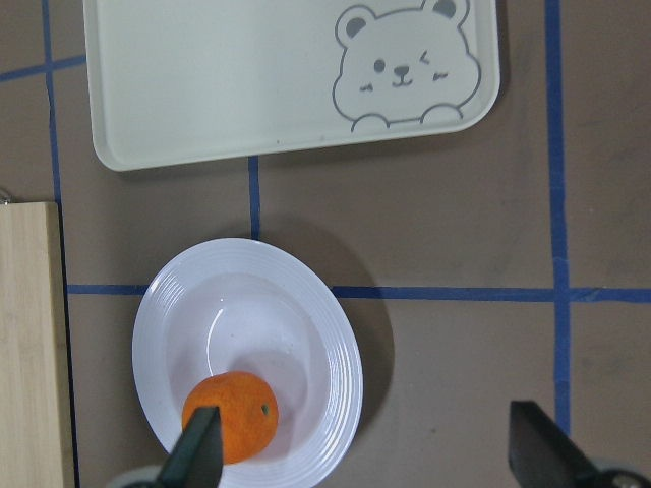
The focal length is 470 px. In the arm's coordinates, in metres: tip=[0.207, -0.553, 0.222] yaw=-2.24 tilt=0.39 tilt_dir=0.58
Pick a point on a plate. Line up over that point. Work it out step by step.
Plate: at (234, 304)
Where the gripper would land: (447, 319)
Offset right in the image ≈ -0.183 m
Offset up in the image ≈ 0.008 m
Image right, in the arm's axes = (cos(yaw), sin(yaw)) = (cos(-2.24), sin(-2.24)) = (-0.620, -0.784)
Image up, in the arm's axes = (-sin(yaw), cos(yaw)) = (0.784, -0.620)
Move = offset right × image right + offset up × image up = -0.183 × (-0.620, -0.784) + 0.008 × (0.784, -0.620) = (0.120, 0.139) m
Goal = tip + move = (0.207, -0.553) + (0.120, 0.139) = (0.327, -0.414) m
Distance to move = √(0.120² + 0.139²) = 0.184 m
Lined up before the move (within 0.02 m)? 0.184 ≥ 0.02, so no
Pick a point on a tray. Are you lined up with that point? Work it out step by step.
Tray: at (199, 80)
Where the gripper would land: (447, 319)
Offset right in the image ≈ -0.214 m
Offset up in the image ≈ 0.212 m
Image right, in the arm's axes = (cos(yaw), sin(yaw)) = (cos(-2.24), sin(-2.24)) = (-0.620, -0.784)
Image up, in the arm's axes = (-sin(yaw), cos(yaw)) = (0.784, -0.620)
Move = offset right × image right + offset up × image up = -0.214 × (-0.620, -0.784) + 0.212 × (0.784, -0.620) = (0.299, 0.036) m
Goal = tip + move = (0.207, -0.553) + (0.299, 0.036) = (0.506, -0.517) m
Distance to move = √(0.299² + 0.036²) = 0.301 m
Lined up (within 0.02 m)? 0.301 ≥ 0.02, so no
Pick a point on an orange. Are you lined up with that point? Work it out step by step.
Orange: at (242, 395)
Where the gripper would land: (447, 319)
Offset right in the image ≈ -0.152 m
Offset up in the image ≈ -0.059 m
Image right, in the arm's axes = (cos(yaw), sin(yaw)) = (cos(-2.24), sin(-2.24)) = (-0.620, -0.784)
Image up, in the arm's axes = (-sin(yaw), cos(yaw)) = (0.784, -0.620)
Move = offset right × image right + offset up × image up = -0.152 × (-0.620, -0.784) + (-0.059) × (0.784, -0.620) = (0.048, 0.156) m
Goal = tip + move = (0.207, -0.553) + (0.048, 0.156) = (0.255, -0.397) m
Distance to move = √(0.048² + 0.156²) = 0.163 m
Lined up (within 0.02 m)? 0.163 ≥ 0.02, so no
